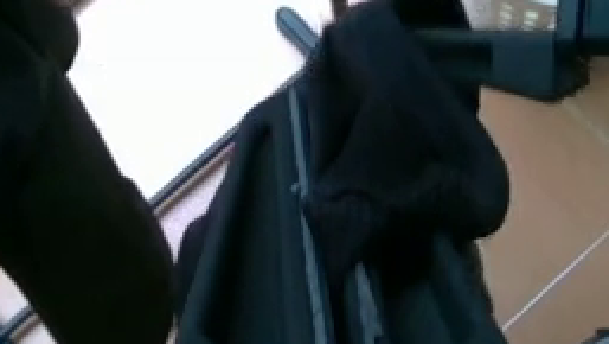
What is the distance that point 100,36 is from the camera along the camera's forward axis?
1.424 metres

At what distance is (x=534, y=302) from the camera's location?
1254 mm

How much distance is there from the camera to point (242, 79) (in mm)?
1381

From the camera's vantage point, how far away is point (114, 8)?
1.437 metres

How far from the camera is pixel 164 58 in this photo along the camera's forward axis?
4.606ft

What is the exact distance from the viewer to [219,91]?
4.526ft

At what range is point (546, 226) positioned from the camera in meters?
1.283

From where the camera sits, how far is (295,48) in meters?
1.383

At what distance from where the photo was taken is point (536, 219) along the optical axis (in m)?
1.286

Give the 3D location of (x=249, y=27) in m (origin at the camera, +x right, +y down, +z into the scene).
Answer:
(-0.104, -0.263, 1.403)
